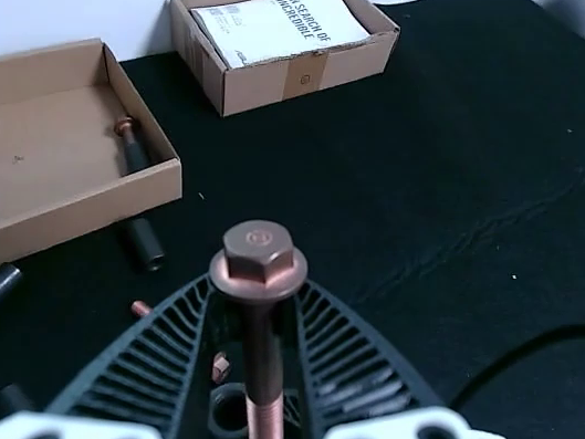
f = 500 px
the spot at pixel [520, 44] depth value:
578 millimeters
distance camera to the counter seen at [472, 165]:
451 millimeters
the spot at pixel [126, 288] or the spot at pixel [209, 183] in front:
the spot at pixel [126, 288]
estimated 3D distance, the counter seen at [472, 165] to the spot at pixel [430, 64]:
136 millimeters
